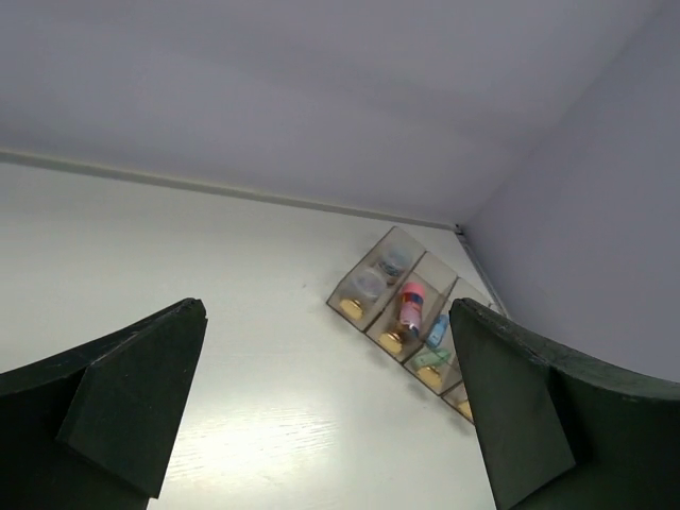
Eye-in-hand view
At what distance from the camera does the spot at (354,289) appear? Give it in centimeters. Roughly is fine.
65 cm from the camera.
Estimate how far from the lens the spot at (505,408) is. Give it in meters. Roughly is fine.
That's 0.10 m.
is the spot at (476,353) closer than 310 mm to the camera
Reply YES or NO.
YES.
